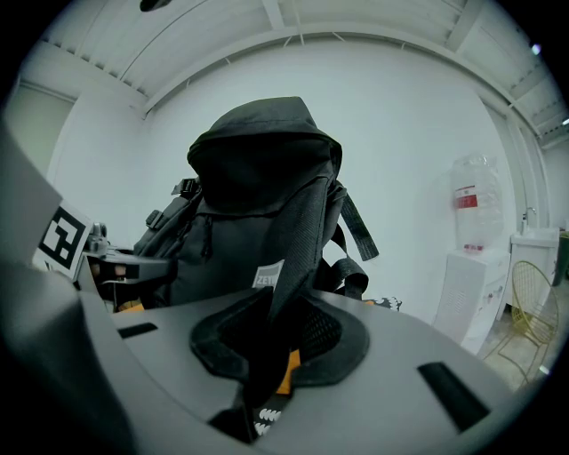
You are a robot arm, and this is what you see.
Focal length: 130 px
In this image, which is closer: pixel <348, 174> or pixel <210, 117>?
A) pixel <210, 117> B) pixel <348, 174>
B)
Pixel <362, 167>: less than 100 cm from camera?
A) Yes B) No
A)
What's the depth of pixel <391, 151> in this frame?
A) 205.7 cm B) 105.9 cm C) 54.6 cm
C)
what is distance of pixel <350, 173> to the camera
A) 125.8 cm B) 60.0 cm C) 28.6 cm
B)
